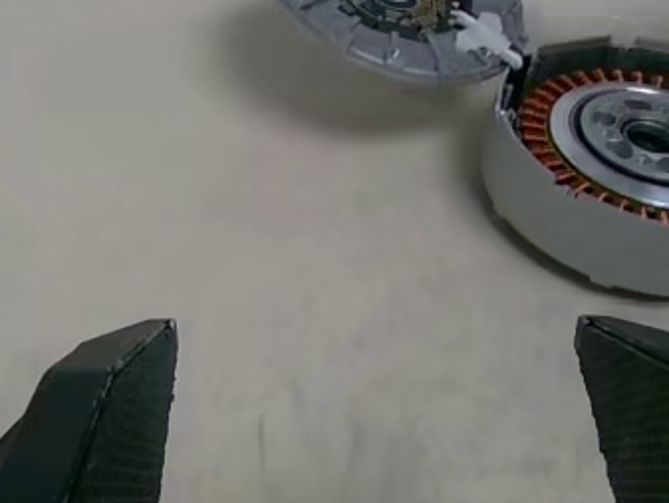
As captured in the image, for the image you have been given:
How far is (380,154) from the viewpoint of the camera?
0.227 metres

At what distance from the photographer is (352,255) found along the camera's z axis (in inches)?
7.87

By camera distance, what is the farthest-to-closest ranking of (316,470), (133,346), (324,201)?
(324,201) → (316,470) → (133,346)

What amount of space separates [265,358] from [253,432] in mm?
19

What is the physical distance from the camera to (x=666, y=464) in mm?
81

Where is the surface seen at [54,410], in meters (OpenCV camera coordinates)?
(-0.026, 0.015, 0.072)

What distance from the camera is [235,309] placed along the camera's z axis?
183 mm

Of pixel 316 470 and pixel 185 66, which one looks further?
pixel 185 66

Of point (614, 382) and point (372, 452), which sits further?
point (372, 452)

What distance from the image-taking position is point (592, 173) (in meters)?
0.203

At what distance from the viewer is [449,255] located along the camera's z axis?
0.669ft

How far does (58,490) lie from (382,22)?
184 millimetres

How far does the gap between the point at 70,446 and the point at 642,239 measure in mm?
165

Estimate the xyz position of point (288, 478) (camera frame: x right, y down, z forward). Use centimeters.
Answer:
(-0.9, 4.5, 15.4)

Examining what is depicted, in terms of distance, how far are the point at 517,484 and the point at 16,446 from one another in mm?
116

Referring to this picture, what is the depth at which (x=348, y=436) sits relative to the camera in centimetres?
16.2

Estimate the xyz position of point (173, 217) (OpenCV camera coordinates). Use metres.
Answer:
(-0.042, -0.009, 0.203)

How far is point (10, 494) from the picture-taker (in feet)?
0.207

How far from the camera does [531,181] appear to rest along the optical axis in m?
0.202

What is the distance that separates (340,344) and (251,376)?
0.022 m

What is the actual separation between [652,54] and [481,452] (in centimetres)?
14.3

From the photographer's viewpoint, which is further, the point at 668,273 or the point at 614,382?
the point at 668,273

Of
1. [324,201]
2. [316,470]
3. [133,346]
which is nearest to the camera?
[133,346]
